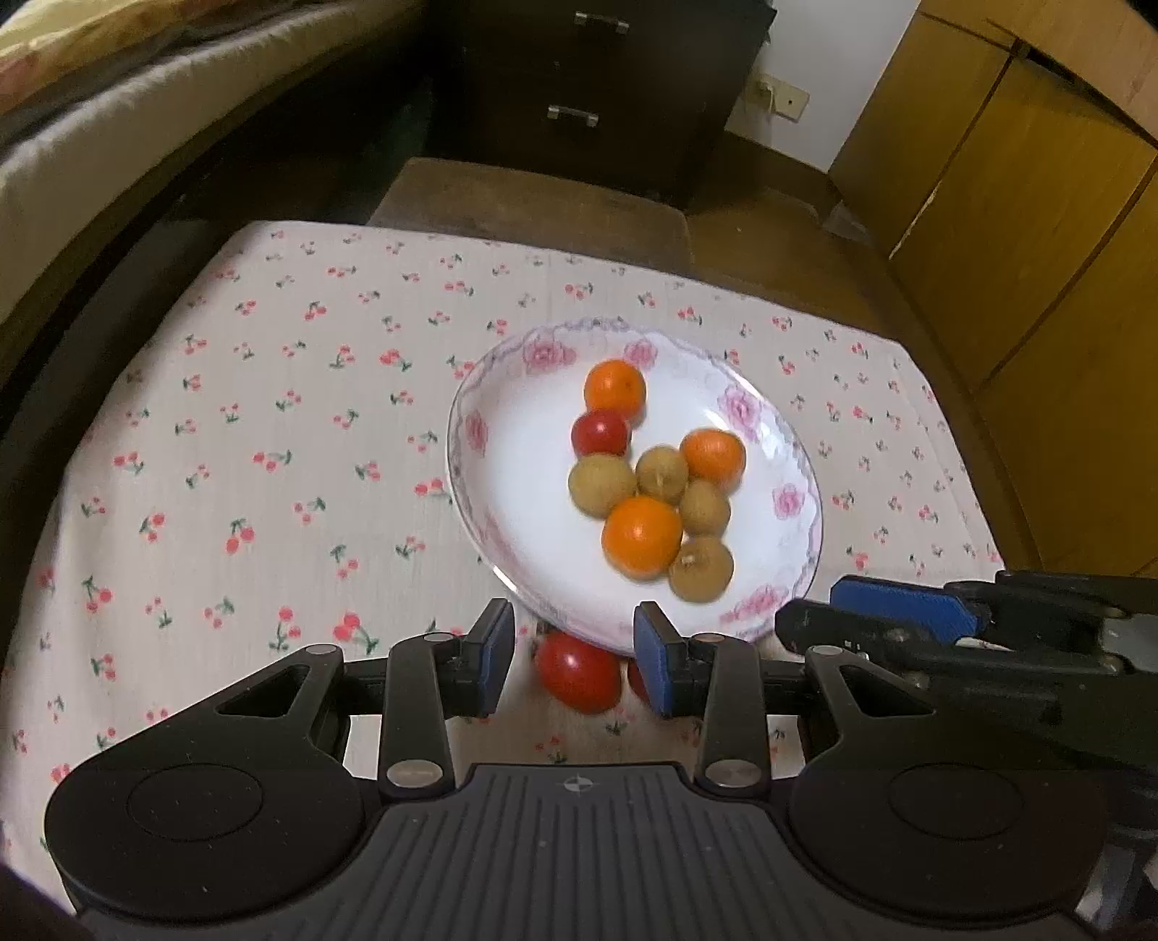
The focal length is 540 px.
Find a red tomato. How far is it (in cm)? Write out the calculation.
Pixel: (580, 674)
Edges: (535, 656), (621, 693)
Size in the image = √((621 − 535)² + (693 − 656)²) = 94 px
Actual size ≈ 3.5 cm
Distance from the camera = focal length × actual size ÷ size in the image = 540 × 3.5 ÷ 94 = 20.1 cm
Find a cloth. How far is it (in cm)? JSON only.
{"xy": [251, 501], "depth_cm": 21.3}
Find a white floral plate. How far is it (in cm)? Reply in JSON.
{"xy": [512, 413], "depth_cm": 26.2}
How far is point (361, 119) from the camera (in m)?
0.54
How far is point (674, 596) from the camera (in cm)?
23.9
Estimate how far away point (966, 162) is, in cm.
70.7
